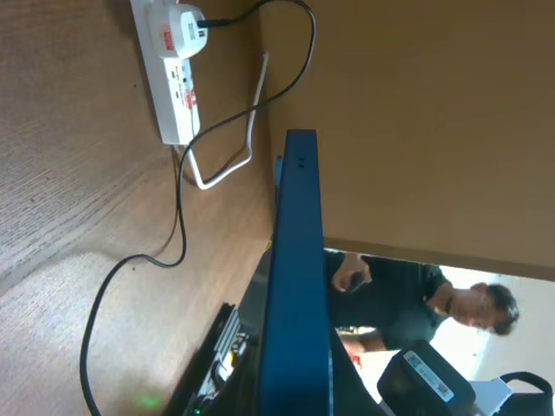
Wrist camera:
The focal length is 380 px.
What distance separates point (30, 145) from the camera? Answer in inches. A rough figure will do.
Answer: 12 inches
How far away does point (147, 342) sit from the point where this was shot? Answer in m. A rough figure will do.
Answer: 0.47 metres
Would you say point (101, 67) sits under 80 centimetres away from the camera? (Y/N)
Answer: Y
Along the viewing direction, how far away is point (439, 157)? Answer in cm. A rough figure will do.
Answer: 75 centimetres
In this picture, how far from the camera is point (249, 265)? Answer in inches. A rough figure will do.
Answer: 32 inches
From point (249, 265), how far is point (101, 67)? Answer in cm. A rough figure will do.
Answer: 52 centimetres
